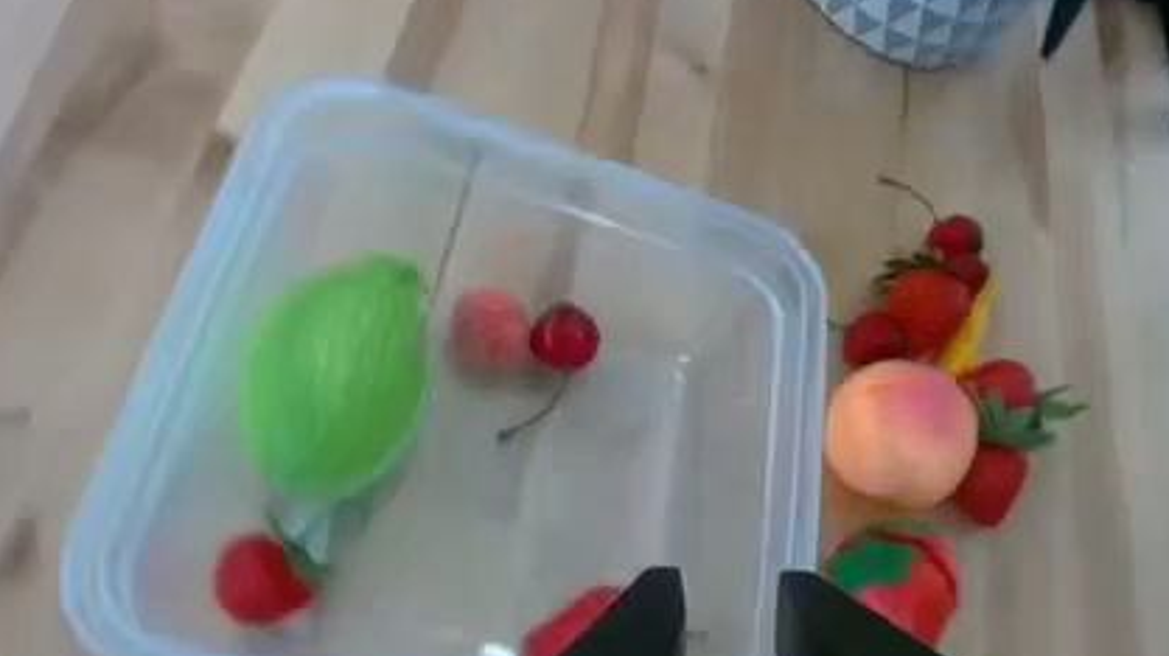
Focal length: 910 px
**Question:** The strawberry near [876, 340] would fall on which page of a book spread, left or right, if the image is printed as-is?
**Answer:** right

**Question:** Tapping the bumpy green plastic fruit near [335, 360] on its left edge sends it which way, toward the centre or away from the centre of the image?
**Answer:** toward the centre

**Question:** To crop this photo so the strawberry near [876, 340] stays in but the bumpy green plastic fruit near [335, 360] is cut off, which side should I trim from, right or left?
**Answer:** left

